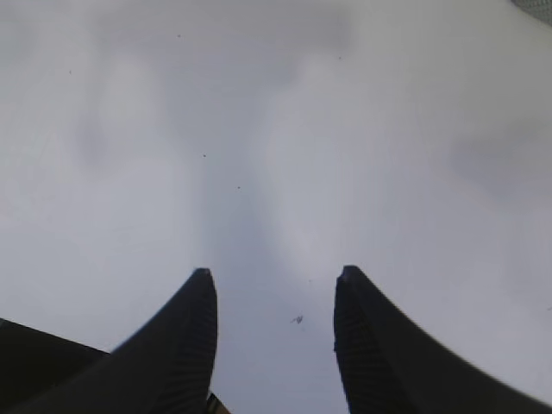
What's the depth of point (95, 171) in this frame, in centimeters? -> Approximately 30.0 centimeters.
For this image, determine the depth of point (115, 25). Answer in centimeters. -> Depth: 28.5 centimeters.
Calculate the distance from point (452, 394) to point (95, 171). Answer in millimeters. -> It's about 286 millimeters.
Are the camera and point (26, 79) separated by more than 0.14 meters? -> yes
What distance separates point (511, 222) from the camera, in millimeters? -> 317 millimeters from the camera.
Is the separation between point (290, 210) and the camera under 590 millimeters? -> yes
